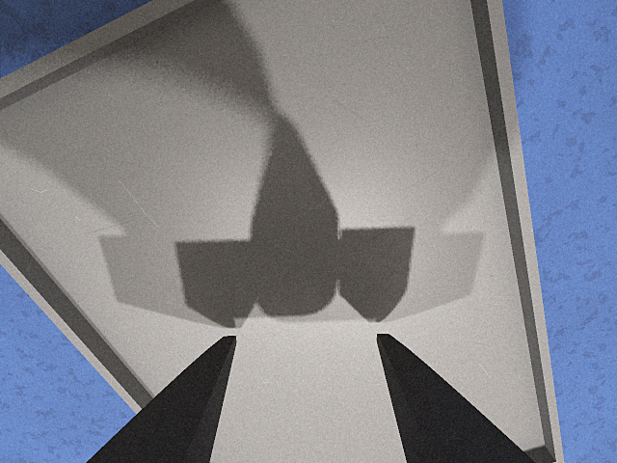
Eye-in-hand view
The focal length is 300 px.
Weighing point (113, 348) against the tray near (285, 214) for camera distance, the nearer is the tray near (285, 214).
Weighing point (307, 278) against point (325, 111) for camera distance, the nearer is point (325, 111).
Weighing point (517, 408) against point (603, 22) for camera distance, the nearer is point (603, 22).
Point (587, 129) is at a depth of 11.2 centimeters.
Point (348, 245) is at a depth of 12.2 centimeters.
